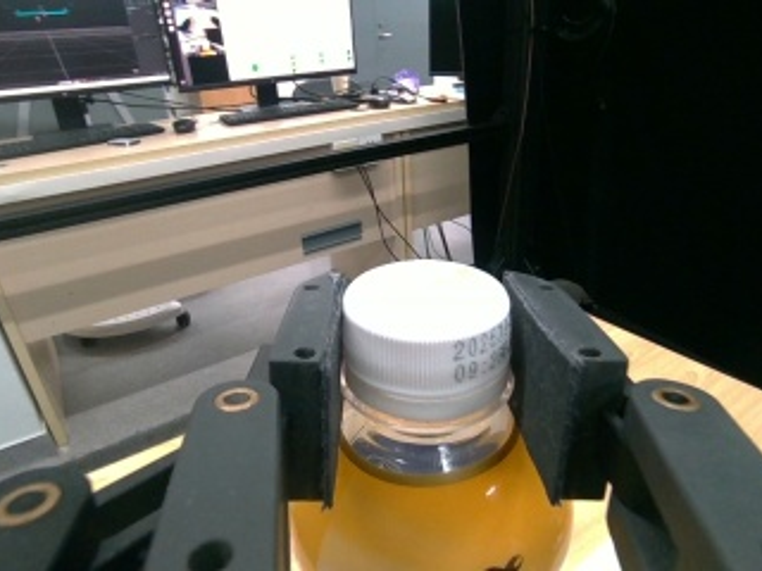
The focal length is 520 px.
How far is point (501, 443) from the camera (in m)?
0.09
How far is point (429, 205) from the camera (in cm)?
182.7
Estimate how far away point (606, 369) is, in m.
0.07
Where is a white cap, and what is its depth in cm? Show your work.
Location: (396, 341)
Edges: (344, 340), (508, 340)
Apparent size = 508 - 344 = 164 px
True size ~ 2.5 cm
Distance = focal length * true size / apparent size = 520 * 2.5 / 164 = 7.9 cm
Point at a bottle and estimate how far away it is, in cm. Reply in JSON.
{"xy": [444, 507], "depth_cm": 8.0}
